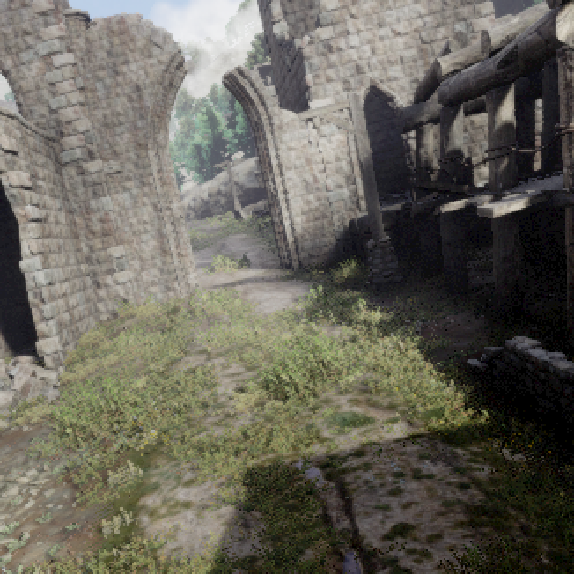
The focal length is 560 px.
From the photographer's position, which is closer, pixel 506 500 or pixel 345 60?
pixel 506 500

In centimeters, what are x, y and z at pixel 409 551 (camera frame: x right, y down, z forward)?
(104, 232, 499)

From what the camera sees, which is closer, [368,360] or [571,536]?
[571,536]

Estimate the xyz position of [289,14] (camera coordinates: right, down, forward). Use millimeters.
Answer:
(-113, -11010, 24453)

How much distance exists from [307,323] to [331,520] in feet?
22.6

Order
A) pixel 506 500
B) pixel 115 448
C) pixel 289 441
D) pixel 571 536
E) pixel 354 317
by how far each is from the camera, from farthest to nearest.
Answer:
pixel 354 317, pixel 115 448, pixel 289 441, pixel 506 500, pixel 571 536

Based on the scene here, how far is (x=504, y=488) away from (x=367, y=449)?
5.47 feet

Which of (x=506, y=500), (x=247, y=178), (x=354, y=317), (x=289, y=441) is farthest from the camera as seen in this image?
(x=247, y=178)

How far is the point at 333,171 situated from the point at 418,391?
493 inches

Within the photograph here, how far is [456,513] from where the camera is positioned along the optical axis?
17.8 feet

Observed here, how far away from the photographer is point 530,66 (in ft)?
30.1

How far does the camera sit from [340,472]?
21.2 feet

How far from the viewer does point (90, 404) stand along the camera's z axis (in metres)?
9.06

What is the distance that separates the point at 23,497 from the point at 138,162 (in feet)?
44.2

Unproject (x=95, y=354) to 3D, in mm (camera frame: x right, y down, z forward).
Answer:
(-4983, 1774, 13956)

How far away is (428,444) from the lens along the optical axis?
266 inches

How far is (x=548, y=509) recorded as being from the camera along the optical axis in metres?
5.39

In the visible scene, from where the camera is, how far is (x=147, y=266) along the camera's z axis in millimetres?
18867

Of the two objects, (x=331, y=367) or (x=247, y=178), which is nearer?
(x=331, y=367)

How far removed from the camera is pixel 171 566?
5158 mm

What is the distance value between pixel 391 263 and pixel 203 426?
8198mm

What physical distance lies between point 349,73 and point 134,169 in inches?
298

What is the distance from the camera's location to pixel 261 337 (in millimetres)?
12302
